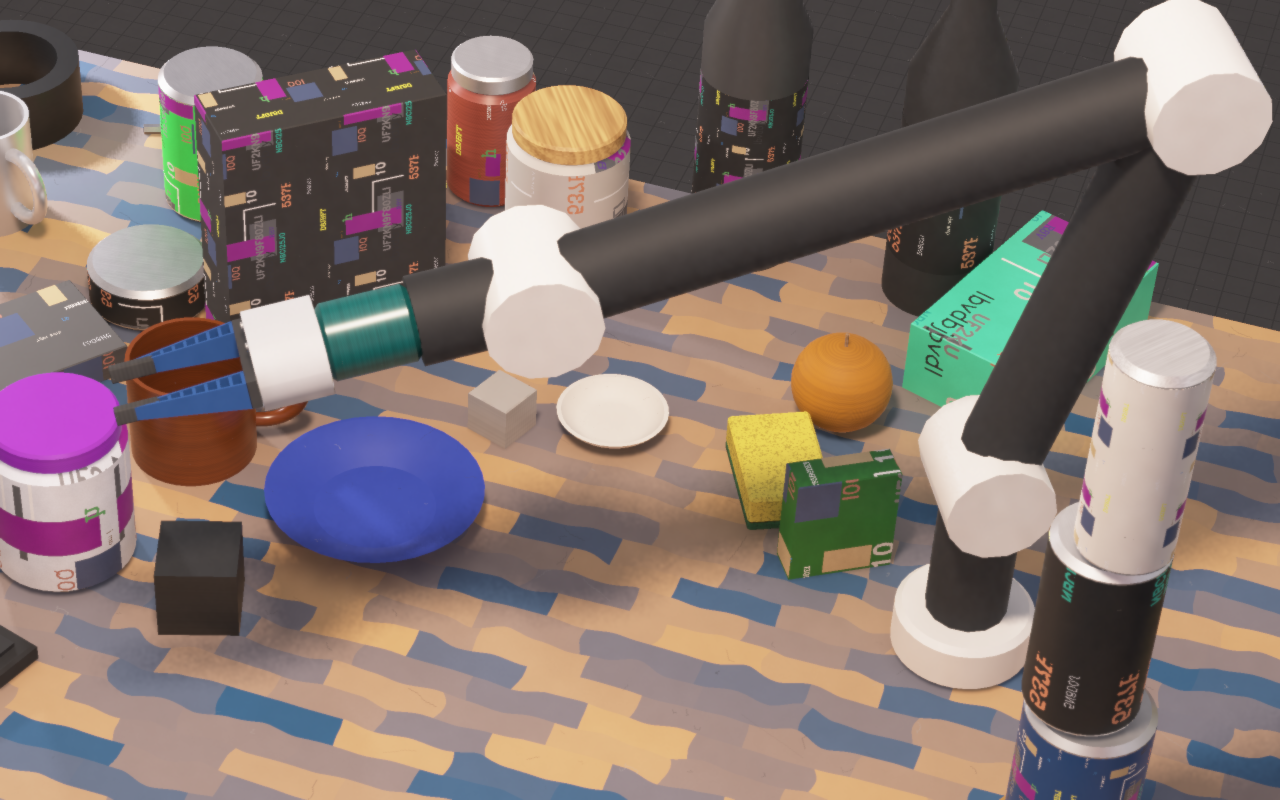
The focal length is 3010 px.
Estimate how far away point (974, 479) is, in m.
1.763
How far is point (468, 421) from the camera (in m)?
2.028
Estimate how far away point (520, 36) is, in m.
3.993
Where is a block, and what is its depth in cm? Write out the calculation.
Pixel: (199, 578)
Edges: (198, 634), (200, 521)
Apparent span = √((200 − 198)² + (634 − 521)²) = 113 px
Real span ≈ 7.0 cm
Distance from the camera = focal length × real span ÷ apparent span = 3010 × 7.0 ÷ 113 = 186.5 cm
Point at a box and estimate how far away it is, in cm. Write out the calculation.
Pixel: (838, 513)
Edges: (780, 522), (897, 505)
Apparent span = √((897 − 780)² + (522 − 505)²) = 118 px
Real span ≈ 7.6 cm
Distance from the camera = focal length × real span ÷ apparent span = 3010 × 7.6 ÷ 118 = 193.9 cm
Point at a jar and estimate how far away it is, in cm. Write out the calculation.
Pixel: (63, 483)
Edges: (68, 373), (68, 590)
Apparent span = 590 − 373 = 217 px
Real span ≈ 13.6 cm
Distance from the camera = focal length × real span ÷ apparent span = 3010 × 13.6 ÷ 217 = 188.6 cm
